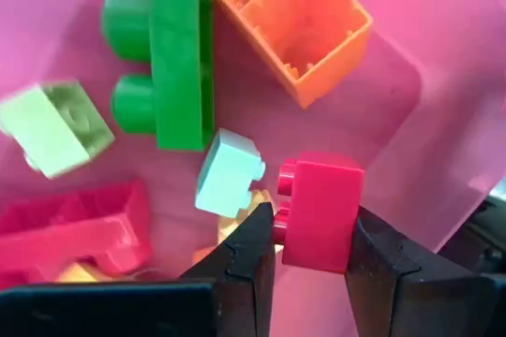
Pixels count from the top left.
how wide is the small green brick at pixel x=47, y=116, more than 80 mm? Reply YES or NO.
NO

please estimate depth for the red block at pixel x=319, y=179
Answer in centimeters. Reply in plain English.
The red block at pixel x=319, y=179 appears at a camera distance of 8.9 cm.

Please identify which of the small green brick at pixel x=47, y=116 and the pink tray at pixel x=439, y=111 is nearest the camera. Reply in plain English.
In the comparison between the small green brick at pixel x=47, y=116 and the pink tray at pixel x=439, y=111, the closer to the camera is the small green brick.

